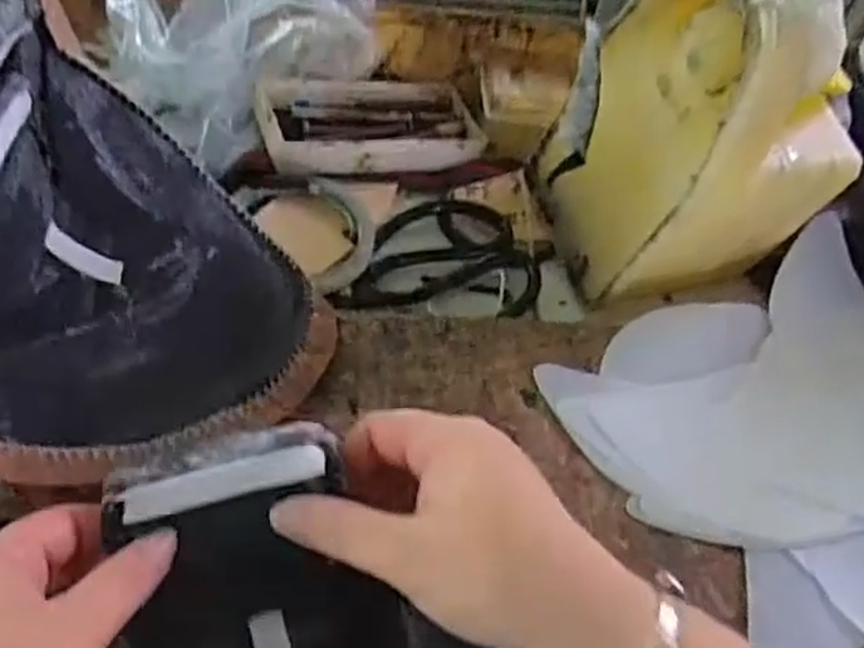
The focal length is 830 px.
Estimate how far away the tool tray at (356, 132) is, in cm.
55.9
